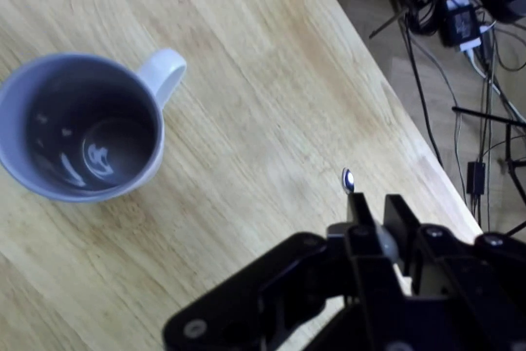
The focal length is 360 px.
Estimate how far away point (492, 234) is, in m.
0.12
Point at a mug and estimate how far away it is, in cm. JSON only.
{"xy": [87, 127], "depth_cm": 30.0}
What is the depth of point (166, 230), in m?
0.33
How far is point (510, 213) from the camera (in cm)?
138.9
